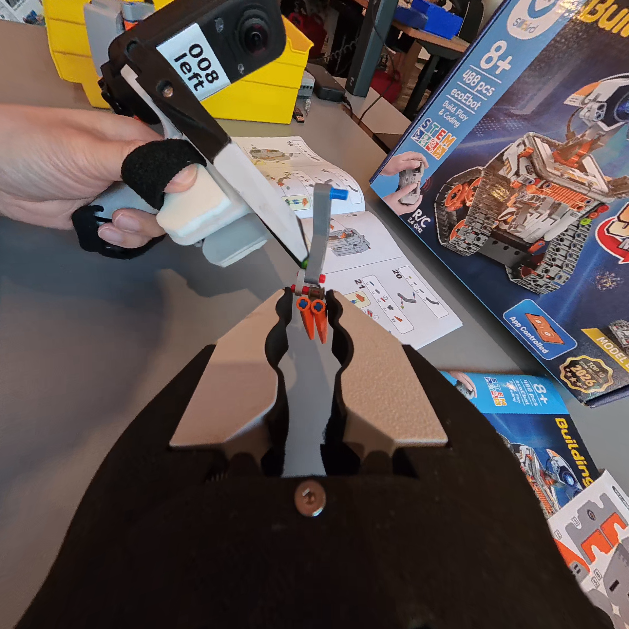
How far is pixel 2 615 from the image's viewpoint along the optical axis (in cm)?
10.9

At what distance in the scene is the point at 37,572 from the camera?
0.117 m

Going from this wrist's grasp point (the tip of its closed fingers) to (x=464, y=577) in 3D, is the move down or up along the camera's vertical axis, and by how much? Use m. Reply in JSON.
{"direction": "down", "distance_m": 0.054}

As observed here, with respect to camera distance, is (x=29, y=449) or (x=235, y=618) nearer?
(x=235, y=618)

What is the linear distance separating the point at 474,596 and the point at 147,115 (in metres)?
0.266

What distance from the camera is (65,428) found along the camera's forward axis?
14.8 cm

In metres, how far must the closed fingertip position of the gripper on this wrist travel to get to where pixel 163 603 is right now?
0.129

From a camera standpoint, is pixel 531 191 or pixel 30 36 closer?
pixel 531 191

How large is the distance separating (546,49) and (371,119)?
0.377 meters

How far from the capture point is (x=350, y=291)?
258 millimetres

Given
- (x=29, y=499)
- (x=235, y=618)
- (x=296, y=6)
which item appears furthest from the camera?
(x=296, y=6)

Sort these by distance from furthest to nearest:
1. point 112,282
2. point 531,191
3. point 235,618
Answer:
point 531,191, point 112,282, point 235,618

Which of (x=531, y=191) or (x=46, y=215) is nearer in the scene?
(x=46, y=215)

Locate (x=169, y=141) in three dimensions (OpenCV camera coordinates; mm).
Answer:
(-71, -85, 130)

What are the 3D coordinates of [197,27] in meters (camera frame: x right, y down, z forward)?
(-0.070, -0.172, 0.159)

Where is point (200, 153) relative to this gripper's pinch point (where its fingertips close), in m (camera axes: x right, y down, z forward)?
(-0.057, -0.070, -0.017)

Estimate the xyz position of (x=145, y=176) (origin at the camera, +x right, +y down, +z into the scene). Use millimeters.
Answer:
(-82, -67, 128)

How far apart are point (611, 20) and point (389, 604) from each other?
37.6 cm

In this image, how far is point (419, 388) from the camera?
3.04 inches

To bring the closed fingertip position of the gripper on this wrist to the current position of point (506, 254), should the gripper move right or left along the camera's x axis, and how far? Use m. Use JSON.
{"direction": "right", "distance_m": 0.183}

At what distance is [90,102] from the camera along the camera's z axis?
31.7 centimetres

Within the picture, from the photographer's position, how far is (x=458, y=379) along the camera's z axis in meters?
0.227

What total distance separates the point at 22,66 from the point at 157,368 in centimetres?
46.7

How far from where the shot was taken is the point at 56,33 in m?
0.262

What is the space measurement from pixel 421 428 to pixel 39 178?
202mm

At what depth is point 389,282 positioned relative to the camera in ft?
0.916

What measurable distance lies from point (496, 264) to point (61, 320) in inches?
14.14
